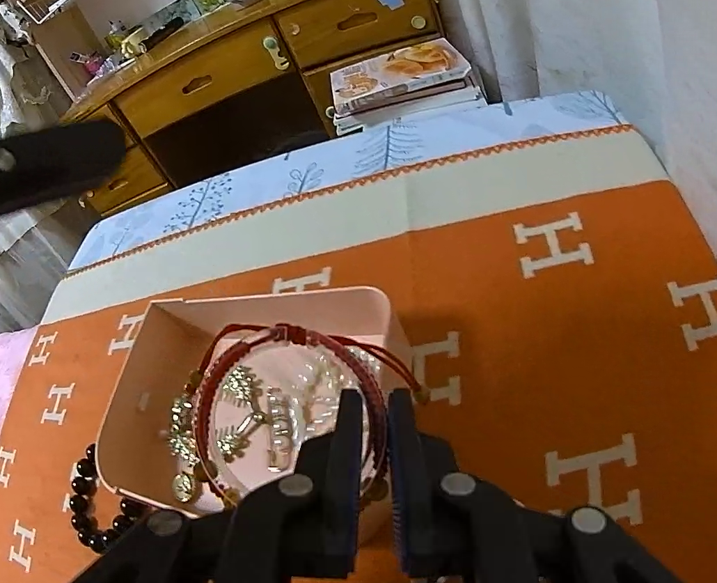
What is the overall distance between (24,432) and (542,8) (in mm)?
705

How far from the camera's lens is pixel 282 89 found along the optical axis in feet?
3.387

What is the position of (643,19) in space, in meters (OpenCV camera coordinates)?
(0.230, -0.223, 0.235)

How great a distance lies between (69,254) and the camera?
1232mm

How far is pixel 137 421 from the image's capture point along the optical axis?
24.8 cm

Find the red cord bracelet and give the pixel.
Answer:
(288, 337)

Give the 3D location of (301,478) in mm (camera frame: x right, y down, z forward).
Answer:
(-12, 39, 83)

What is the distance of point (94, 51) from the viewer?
117.5 cm

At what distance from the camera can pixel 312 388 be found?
24.3cm

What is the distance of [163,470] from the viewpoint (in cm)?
24.3

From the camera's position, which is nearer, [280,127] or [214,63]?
[214,63]

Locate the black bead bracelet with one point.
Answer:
(97,508)

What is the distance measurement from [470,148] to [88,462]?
15.80 inches

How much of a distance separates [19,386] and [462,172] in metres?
0.532

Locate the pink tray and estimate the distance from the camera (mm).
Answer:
[260, 309], 253 mm

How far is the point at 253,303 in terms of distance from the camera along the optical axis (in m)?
0.249

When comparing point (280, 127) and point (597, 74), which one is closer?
point (597, 74)

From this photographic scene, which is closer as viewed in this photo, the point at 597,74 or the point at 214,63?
the point at 597,74

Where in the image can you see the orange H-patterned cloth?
[580, 313]

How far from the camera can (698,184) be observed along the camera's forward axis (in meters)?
0.201

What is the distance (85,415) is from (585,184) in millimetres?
445
